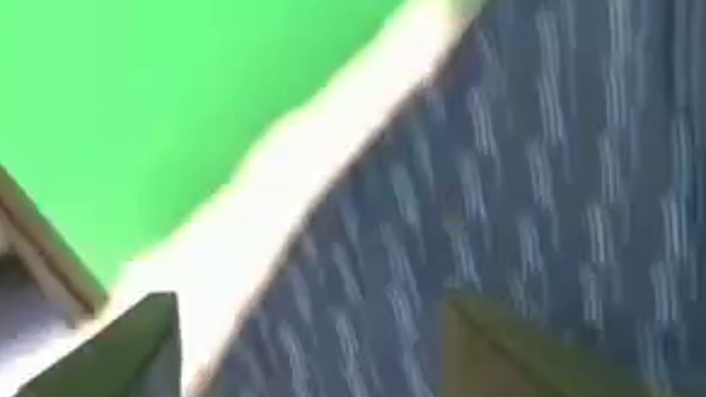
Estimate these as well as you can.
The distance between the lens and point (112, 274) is 14 in.
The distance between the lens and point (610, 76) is 9 in.
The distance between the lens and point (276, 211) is 9 in.
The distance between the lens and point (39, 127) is 13 in.
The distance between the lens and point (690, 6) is 9 in.
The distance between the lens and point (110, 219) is 13 in.
